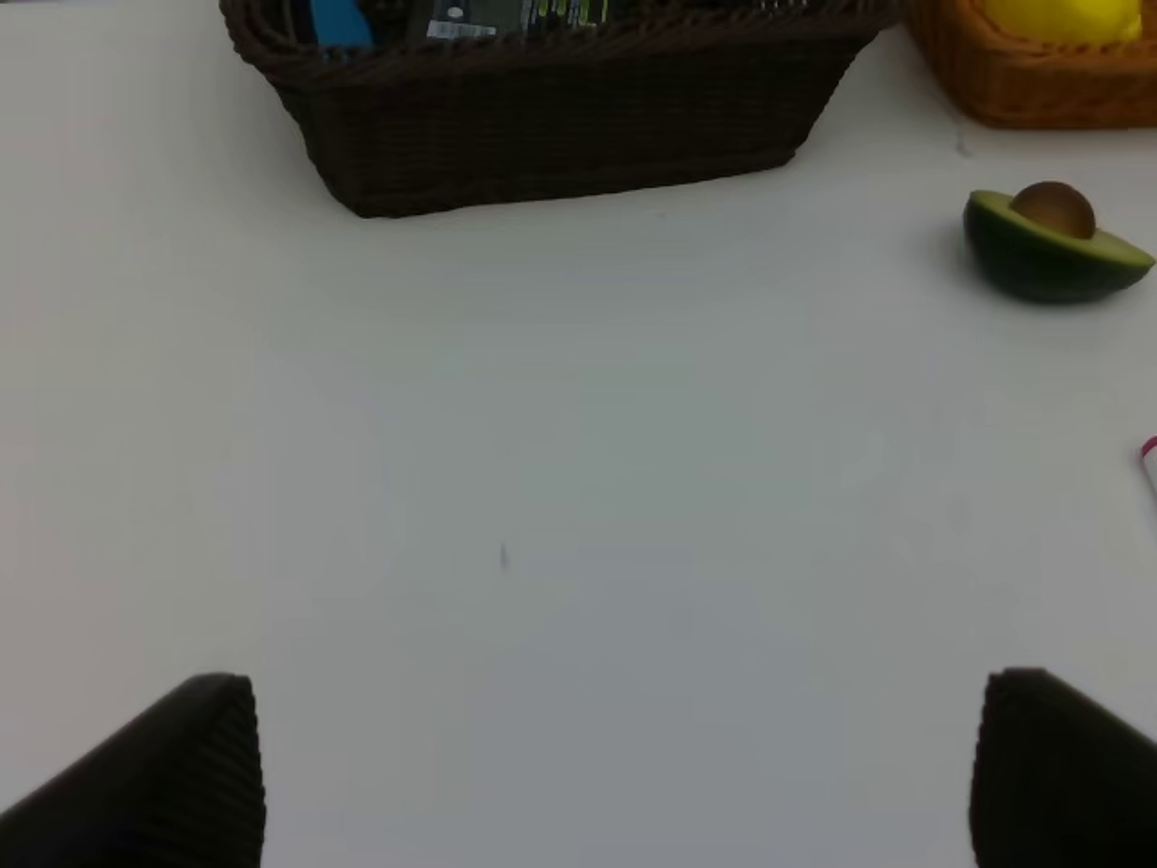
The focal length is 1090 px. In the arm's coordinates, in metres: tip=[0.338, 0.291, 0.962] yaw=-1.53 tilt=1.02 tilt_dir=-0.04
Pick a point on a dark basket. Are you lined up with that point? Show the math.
Dark basket: pixel (541, 127)
Spot straight below the gripper: below the image
Gap right in the image ≈ 0.005 m
Gap up in the image ≈ 0.360 m
Image right, in the arm's axes = (cos(yaw), sin(yaw)) = (cos(-1.53), sin(-1.53)) = (0.041, -0.999)
Image up, in the arm's axes = (-sin(yaw), cos(yaw)) = (0.999, 0.041)
Move = gap right * image right + gap up * image up = 0.005 * (0.041, -0.999) + 0.360 * (0.999, 0.041) = (0.360, 0.010) m
Goal = tip + move = (0.338, 0.291) + (0.360, 0.010) = (0.698, 0.301) m
Distance to move = sqrt(0.360^2 + 0.010^2) = 0.360 m
Lined up (within 0.02 m)? 0.360 >= 0.02, so no
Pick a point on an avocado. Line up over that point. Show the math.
Avocado: pixel (1054, 245)
Spot straight below the gripper: below the image
Gap right in the image ≈ 0.236 m
Gap up in the image ≈ 0.309 m
Image right, in the arm's axes = (cos(yaw), sin(yaw)) = (cos(-1.53), sin(-1.53)) = (0.041, -0.999)
Image up, in the arm's axes = (-sin(yaw), cos(yaw)) = (0.999, 0.041)
Move = gap right * image right + gap up * image up = 0.236 * (0.041, -0.999) + 0.309 * (0.999, 0.041) = (0.318, -0.223) m
Goal = tip + move = (0.338, 0.291) + (0.318, -0.223) = (0.656, 0.068) m
Distance to move = sqrt(0.318^2 + (-0.223)^2) = 0.388 m
Already lined up (within 0.02 m)? 0.388 >= 0.02, so no
